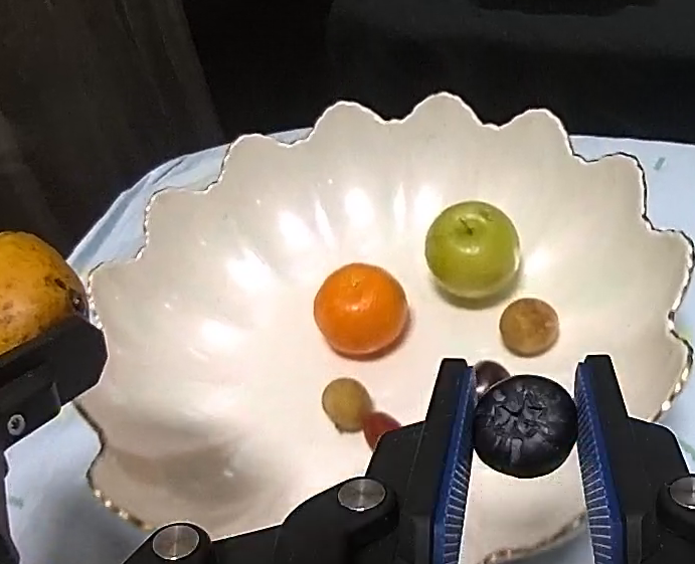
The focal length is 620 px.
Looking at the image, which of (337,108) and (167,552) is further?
(337,108)

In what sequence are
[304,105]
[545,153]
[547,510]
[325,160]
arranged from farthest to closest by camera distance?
[304,105] > [325,160] > [545,153] > [547,510]

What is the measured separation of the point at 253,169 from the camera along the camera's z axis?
1.189ft

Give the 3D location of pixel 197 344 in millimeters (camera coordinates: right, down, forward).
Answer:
(-83, 34, 331)

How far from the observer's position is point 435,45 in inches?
19.67

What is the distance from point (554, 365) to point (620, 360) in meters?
0.037

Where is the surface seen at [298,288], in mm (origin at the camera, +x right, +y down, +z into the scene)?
(-28, 4, 356)

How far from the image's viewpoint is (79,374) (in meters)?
0.149

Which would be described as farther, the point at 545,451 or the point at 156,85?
the point at 156,85

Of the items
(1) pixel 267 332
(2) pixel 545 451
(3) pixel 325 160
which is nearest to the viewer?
(2) pixel 545 451

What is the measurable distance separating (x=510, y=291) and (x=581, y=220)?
52 mm

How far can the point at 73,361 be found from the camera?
0.146 m

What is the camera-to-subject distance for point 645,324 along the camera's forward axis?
236 millimetres

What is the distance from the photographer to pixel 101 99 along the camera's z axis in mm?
575

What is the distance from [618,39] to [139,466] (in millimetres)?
435

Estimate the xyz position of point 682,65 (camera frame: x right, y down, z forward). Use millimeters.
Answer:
(255, -169, 409)

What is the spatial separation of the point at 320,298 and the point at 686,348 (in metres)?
0.171

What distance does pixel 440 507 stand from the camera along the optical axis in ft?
0.259

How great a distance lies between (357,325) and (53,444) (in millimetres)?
196

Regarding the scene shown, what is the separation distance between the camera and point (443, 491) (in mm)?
82

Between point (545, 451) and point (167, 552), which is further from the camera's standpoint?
point (545, 451)

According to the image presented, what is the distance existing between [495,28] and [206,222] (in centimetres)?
28.4

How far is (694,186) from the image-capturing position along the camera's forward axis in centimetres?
34.0
